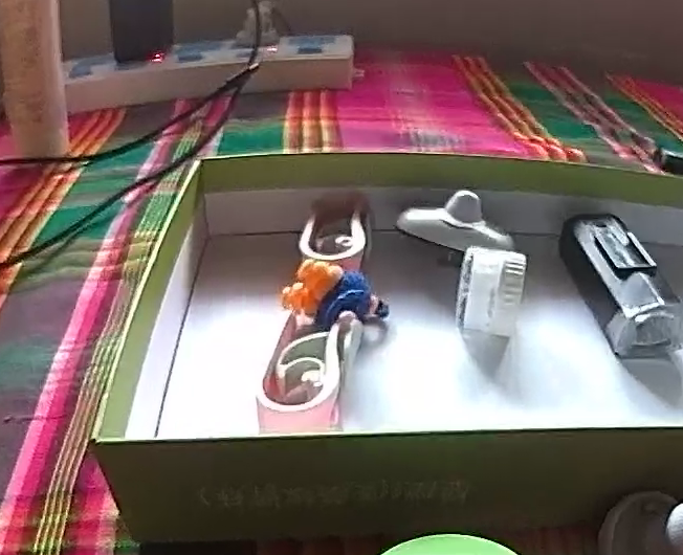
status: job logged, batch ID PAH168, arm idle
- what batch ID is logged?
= The batch ID is PAH168.
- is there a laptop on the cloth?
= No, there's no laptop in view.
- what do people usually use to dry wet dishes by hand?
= a dish towel
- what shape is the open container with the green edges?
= rectangular, with low sides
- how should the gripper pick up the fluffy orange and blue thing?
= gently, with a light pinch
- What's the z-distance of the power strip @ (207, 67) from the camera in centimetres?
= 42.4
